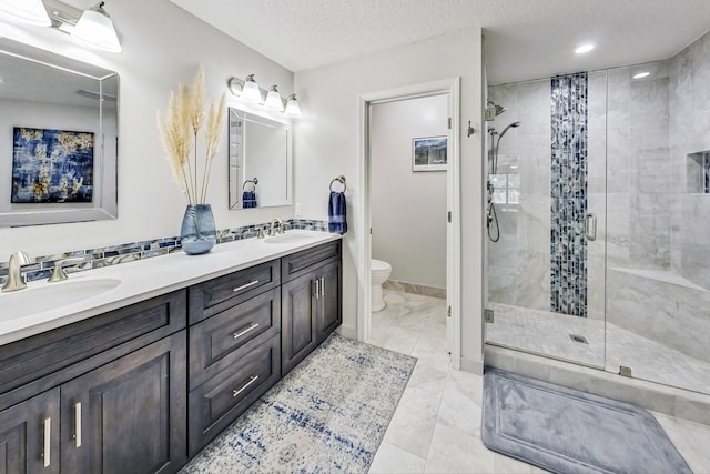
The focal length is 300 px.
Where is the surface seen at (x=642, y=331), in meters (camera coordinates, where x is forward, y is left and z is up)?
(2.42, -2.36, -0.77)

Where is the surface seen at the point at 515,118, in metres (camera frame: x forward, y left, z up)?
(2.91, -1.58, 1.17)

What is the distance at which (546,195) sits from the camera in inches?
114

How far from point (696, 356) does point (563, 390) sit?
107 centimetres

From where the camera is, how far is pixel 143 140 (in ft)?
5.33

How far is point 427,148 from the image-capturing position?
3.45 meters

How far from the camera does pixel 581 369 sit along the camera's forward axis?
6.39 feet

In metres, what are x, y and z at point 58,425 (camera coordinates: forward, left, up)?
(0.90, 0.90, -0.57)

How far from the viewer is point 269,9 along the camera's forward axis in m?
1.79

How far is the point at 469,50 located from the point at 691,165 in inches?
75.5

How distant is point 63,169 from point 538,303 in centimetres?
369

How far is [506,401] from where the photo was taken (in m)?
1.80

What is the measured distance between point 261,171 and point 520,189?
2.48 meters

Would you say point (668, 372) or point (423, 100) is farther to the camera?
point (423, 100)

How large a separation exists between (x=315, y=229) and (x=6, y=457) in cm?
209

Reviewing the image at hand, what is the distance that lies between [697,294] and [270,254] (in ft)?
9.88

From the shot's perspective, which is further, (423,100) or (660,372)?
(423,100)

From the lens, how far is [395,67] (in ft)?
7.41

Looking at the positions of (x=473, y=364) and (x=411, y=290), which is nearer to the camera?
(x=473, y=364)

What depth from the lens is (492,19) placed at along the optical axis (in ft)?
6.14

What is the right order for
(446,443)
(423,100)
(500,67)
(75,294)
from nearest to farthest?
(75,294), (446,443), (500,67), (423,100)

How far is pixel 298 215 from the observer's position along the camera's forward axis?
2754mm

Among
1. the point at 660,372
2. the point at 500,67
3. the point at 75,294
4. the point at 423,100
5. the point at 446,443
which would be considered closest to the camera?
the point at 75,294
